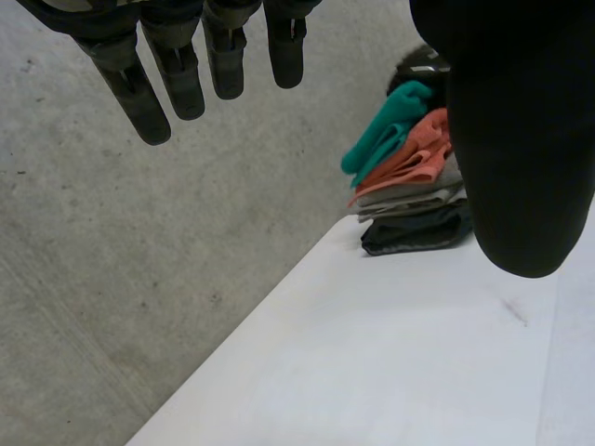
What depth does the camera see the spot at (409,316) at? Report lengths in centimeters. About 45.6 cm
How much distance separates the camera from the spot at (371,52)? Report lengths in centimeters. About 128.1 cm
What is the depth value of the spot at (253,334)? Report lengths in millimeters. About 654 mm
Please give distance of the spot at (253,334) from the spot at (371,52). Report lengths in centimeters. About 107.8 cm
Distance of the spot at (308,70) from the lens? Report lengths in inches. About 40.6 in
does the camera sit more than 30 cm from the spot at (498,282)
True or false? True
